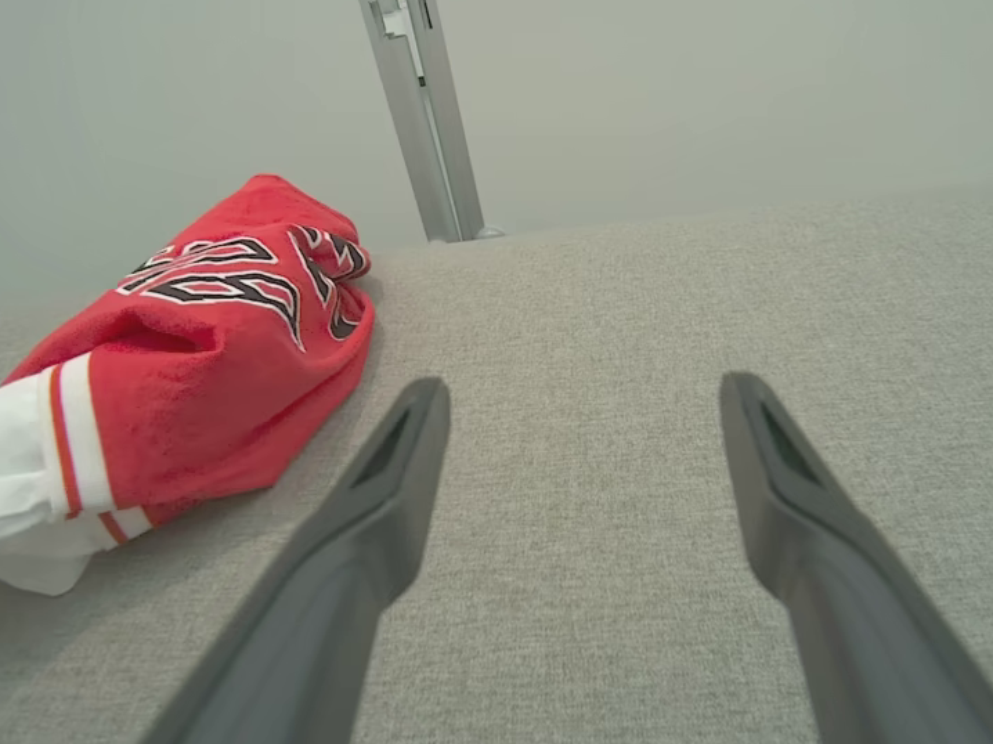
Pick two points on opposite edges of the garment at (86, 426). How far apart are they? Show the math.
Actual size ≈ 7.7 cm
Edge pixels: (33, 350), (157, 525)
Apparent size = √((157 - 33)² + (525 - 350)²) = 214 px
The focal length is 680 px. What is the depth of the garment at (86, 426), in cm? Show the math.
Depth = focal length · actual size / apparent size = 680 · 7.7 / 214 = 24.5 cm
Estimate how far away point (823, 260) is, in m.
0.384
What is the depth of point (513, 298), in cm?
38.8
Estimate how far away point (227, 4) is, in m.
0.692
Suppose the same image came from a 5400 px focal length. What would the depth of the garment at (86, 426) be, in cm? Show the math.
Depth = focal length · actual size / apparent size = 5400 · 7.7 / 214 = 194.3 cm
